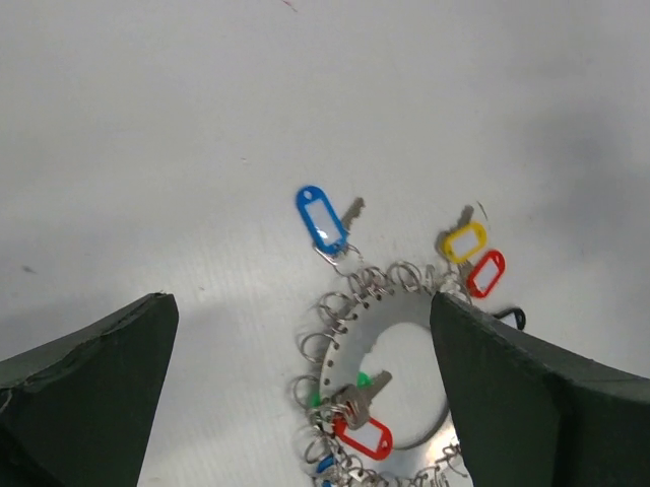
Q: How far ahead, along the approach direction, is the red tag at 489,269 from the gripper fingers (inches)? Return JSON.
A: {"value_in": 5.1}
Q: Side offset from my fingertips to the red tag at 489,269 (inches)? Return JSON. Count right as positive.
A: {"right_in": 5.8}
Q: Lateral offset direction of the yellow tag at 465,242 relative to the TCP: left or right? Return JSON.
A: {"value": "right"}
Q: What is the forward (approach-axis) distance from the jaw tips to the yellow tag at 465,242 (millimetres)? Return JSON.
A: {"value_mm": 142}
